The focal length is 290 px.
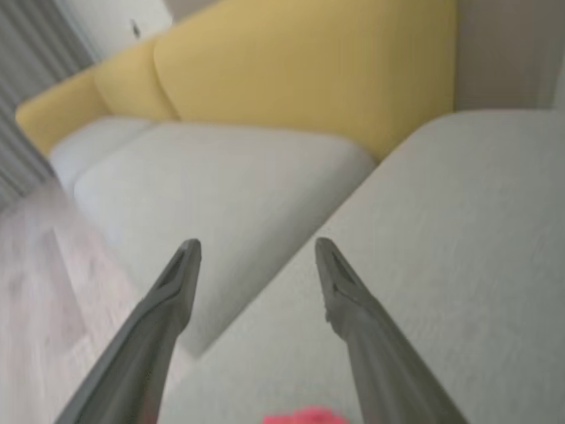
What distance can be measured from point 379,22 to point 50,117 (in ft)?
7.827

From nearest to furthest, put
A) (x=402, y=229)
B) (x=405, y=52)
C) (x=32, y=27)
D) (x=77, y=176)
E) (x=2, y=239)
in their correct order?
1. (x=402, y=229)
2. (x=405, y=52)
3. (x=77, y=176)
4. (x=2, y=239)
5. (x=32, y=27)

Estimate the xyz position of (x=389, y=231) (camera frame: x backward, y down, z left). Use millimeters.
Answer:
(-390, 26, -140)

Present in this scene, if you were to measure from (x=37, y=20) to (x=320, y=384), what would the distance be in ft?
11.946

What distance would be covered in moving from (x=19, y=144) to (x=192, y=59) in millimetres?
2632

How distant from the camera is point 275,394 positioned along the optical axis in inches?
10.74

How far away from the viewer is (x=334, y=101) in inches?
28.17

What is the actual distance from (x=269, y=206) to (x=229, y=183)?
0.139 meters

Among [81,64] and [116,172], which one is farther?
[81,64]

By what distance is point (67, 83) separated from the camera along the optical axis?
2026 millimetres

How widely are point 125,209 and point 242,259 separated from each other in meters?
0.443

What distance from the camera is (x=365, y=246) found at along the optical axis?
385 mm

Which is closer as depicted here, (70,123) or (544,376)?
(544,376)

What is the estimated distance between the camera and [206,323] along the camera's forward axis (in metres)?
0.460

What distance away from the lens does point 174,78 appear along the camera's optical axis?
3.953 ft

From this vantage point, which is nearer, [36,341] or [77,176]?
[36,341]

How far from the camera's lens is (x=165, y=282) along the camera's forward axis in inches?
3.25

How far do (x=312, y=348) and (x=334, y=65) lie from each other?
0.598m

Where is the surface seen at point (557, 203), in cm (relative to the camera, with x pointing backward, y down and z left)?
(-34.5, -1.0, -31.5)

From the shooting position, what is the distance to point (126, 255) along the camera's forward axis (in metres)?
0.627

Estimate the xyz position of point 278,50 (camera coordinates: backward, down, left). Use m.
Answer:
(-0.738, -0.406, 0.012)

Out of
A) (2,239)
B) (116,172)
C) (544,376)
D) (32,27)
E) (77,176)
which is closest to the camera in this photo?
(544,376)

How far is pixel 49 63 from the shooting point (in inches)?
99.09
